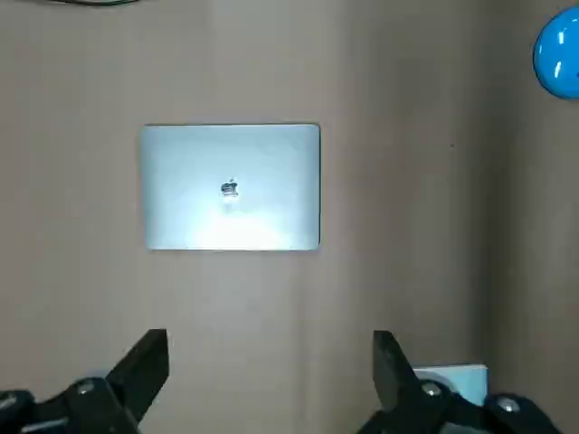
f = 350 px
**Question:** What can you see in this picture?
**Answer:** A closed silver laptop, a shiny blue rounded object, a partly hidden pale blue item, a bit of dark cable and two black gripper fingers on or above a beige surface.

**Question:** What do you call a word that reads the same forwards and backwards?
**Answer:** It is called a palindrome.

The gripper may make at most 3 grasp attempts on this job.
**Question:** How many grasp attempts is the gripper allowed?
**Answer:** 3 attempts

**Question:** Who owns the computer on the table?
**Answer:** Can't tell from the photo.

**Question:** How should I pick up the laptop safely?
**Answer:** Grip it gently by the edges and keep it level.

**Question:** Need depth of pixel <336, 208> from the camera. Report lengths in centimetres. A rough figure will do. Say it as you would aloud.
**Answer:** Sixty centimetres.

